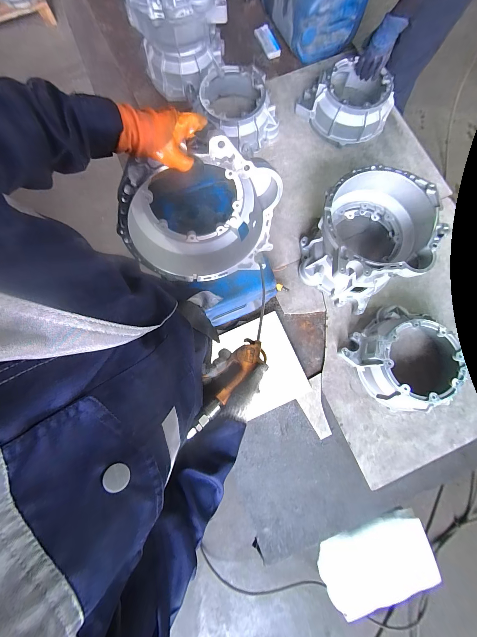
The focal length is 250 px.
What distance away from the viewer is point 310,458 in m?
0.815

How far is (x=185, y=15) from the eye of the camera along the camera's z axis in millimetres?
852

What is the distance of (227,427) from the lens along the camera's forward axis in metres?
0.376

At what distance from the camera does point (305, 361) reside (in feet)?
2.880

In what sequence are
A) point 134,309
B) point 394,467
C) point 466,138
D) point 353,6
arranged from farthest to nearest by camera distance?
point 466,138 → point 353,6 → point 394,467 → point 134,309

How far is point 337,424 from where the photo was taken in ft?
2.721

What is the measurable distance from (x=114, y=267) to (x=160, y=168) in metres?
0.308

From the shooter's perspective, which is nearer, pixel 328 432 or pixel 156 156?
pixel 156 156

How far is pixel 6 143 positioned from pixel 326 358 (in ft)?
2.895

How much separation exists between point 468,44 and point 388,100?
1.393 m

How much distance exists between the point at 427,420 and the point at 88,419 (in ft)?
3.356

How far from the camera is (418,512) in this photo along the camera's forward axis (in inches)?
34.00

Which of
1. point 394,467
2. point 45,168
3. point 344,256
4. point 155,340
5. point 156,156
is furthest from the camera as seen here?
point 394,467

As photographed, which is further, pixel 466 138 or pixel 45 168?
pixel 466 138

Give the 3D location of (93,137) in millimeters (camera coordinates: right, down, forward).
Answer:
(-196, -244, 341)

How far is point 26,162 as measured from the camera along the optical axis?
0.306 metres

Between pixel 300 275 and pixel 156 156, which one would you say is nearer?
pixel 156 156

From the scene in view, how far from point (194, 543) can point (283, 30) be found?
5.580 feet

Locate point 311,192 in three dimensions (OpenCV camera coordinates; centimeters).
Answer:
(29.0, -50.0, 100.2)

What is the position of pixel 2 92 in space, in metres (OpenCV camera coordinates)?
(-0.257, -0.245, 0.274)

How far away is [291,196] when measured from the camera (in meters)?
0.990

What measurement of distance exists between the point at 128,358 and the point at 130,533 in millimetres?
112

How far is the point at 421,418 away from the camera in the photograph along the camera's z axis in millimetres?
837
